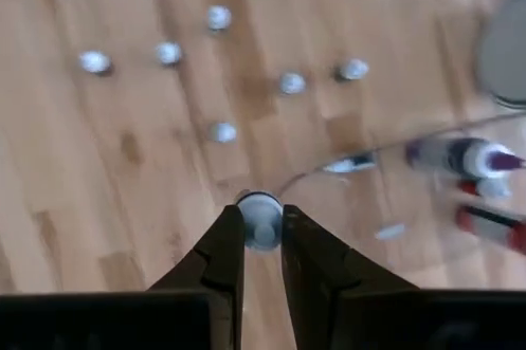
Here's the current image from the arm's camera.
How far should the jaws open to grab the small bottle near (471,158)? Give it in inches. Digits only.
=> 1.3
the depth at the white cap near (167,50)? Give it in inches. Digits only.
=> 12.1
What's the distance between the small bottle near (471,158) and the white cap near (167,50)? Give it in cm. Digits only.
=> 26.6
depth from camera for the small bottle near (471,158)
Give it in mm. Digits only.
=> 268
